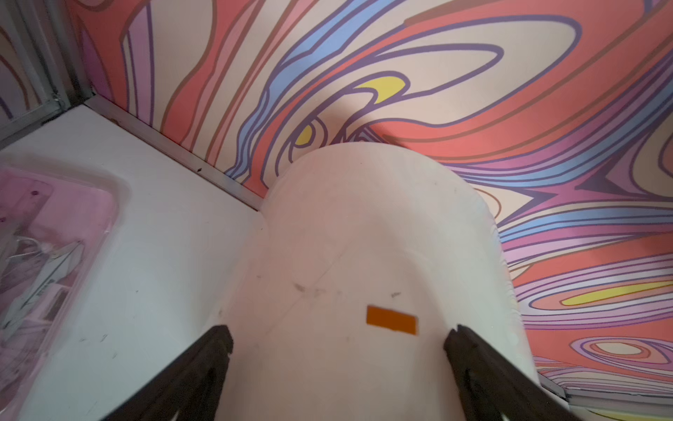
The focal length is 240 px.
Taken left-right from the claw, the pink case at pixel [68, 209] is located 26 centimeters to the left.
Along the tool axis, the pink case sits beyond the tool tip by 14 centimeters.
